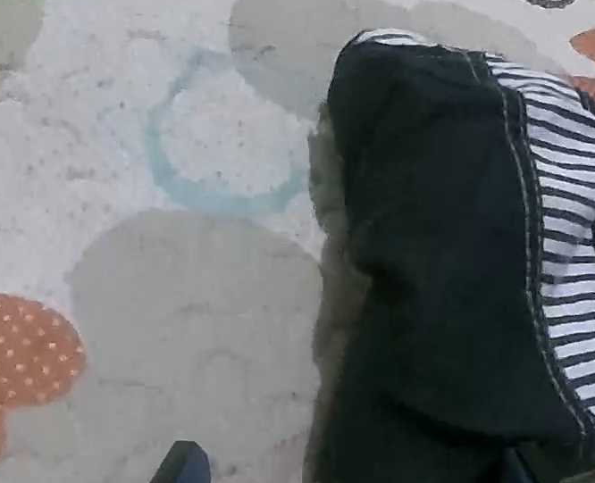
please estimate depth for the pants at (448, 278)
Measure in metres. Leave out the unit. 0.126
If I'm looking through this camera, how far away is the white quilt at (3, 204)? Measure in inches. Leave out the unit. 6.3
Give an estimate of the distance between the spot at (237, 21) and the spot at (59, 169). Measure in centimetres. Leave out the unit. 11.6
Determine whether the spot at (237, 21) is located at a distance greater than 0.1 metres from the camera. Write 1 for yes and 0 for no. 1
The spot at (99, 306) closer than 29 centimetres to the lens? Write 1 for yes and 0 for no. 1
